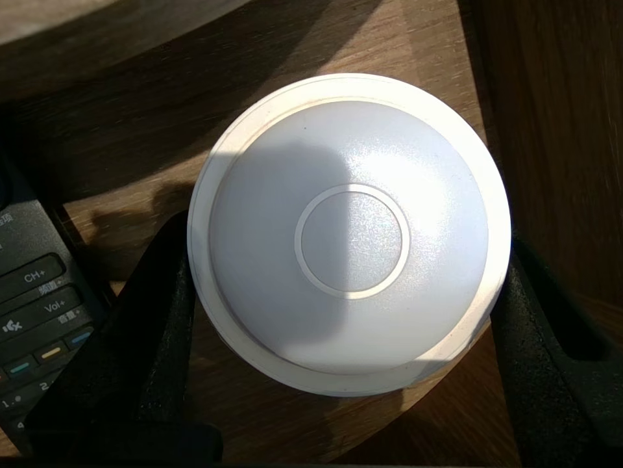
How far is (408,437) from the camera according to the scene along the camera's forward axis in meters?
0.169

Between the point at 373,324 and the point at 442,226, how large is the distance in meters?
0.026

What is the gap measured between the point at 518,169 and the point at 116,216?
0.151 m

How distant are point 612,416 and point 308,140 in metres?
0.071

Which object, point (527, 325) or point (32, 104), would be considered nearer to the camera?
point (527, 325)

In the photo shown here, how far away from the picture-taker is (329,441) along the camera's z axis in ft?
0.584

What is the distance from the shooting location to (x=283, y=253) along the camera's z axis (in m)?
0.088

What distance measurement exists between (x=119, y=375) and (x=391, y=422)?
0.467 feet

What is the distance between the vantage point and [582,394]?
6.8 centimetres

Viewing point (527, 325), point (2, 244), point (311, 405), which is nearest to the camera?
point (527, 325)

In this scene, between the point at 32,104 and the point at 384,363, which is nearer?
the point at 384,363

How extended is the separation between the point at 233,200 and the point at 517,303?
64mm

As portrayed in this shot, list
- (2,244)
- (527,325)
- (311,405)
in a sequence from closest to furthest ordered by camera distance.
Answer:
(527,325) → (2,244) → (311,405)

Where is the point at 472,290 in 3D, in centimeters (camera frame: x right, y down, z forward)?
(3.5, 1.2, 9.2)

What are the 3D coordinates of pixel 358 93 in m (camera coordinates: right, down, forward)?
(0.010, -0.030, 0.089)

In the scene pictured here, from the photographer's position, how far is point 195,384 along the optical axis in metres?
0.165

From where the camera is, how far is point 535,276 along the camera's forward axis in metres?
0.093

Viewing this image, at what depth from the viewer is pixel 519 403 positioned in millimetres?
88

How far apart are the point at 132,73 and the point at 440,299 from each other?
12.4 cm

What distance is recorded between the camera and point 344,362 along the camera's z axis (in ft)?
0.297

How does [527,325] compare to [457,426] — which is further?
[457,426]

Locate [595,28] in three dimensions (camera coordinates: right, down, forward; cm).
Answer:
(7.6, -5.5, 11.3)

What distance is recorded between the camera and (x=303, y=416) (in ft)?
0.571
